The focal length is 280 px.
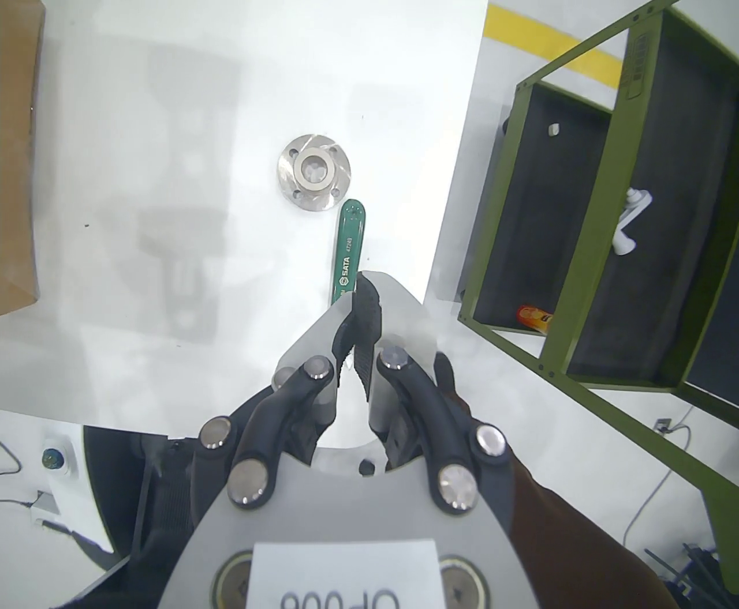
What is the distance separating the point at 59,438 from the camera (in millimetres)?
514

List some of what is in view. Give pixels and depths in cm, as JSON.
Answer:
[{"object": "wrench", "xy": [347, 254], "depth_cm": 23.3}]

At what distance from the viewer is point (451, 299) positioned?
0.933 metres

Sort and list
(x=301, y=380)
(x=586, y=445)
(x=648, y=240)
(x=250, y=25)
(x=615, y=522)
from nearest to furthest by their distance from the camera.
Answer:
(x=301, y=380), (x=250, y=25), (x=648, y=240), (x=586, y=445), (x=615, y=522)

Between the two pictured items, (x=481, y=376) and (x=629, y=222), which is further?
(x=481, y=376)

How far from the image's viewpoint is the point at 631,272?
514 mm

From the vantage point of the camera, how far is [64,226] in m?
0.212

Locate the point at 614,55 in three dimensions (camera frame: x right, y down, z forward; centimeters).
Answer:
(84.0, -78.4, 77.0)

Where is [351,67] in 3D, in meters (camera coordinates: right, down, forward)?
(-0.004, -0.175, 0.203)

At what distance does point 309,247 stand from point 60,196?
20.0 cm

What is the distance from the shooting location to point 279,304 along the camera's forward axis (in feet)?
0.812

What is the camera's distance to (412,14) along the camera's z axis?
19.7cm

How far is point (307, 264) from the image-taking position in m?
0.241

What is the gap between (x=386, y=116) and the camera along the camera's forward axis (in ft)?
0.706

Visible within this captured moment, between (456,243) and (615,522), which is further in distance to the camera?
(615,522)

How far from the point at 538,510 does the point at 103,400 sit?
0.705m

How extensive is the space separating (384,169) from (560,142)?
815mm

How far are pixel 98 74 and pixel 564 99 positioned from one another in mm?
961
